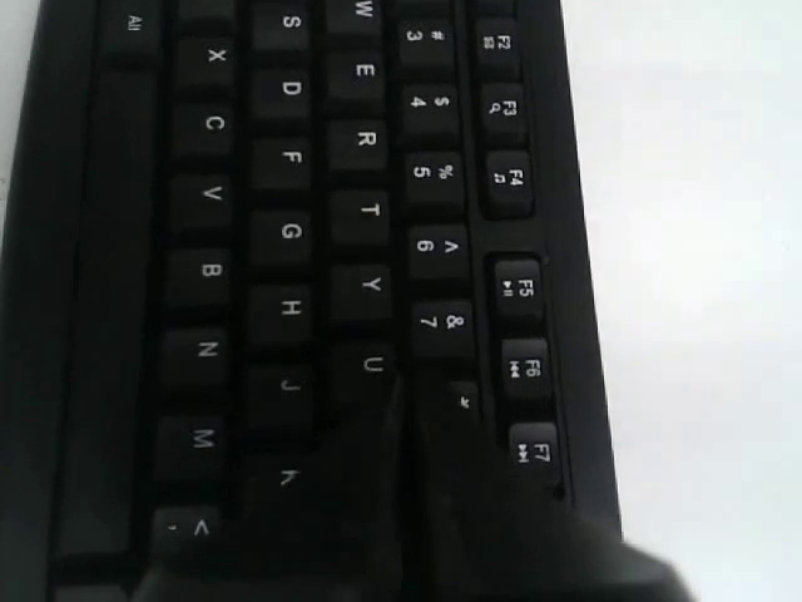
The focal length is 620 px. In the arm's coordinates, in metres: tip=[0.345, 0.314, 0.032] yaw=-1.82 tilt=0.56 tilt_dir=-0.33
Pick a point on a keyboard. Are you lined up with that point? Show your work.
Keyboard: at (291, 203)
Spot straight below the gripper: (400, 442)
Gap right in the picture ≈ -0.028 m
Gap up in the picture ≈ 0.056 m
Picture right, in the arm's axes = (cos(yaw), sin(yaw)) = (cos(-1.82), sin(-1.82)) = (-0.247, -0.969)
Picture up, in the arm's axes = (-sin(yaw), cos(yaw)) = (0.969, -0.247)
Move = gap right · picture right + gap up · picture up = -0.028 · (-0.247, -0.969) + 0.056 · (0.969, -0.247) = (0.061, 0.013) m
New position = tip + move = (0.345, 0.314) + (0.061, 0.013) = (0.406, 0.327) m
Distance to move = √(0.061² + 0.013²) = 0.062 m
Lined up (within 0.02 m)? 0.062 ≥ 0.02, so no
